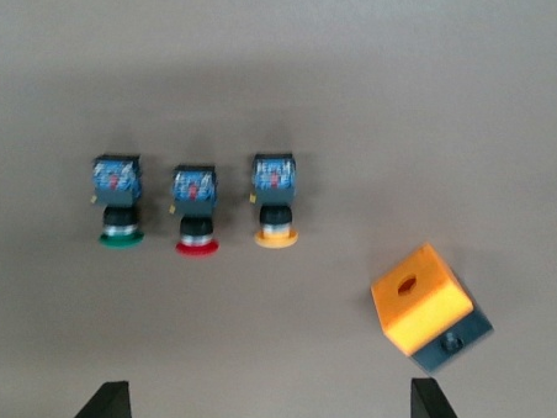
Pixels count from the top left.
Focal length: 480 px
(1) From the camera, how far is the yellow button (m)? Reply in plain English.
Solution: Seen from the camera, the yellow button lies at a depth of 0.419 m.
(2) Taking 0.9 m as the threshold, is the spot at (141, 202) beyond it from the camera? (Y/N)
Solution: N
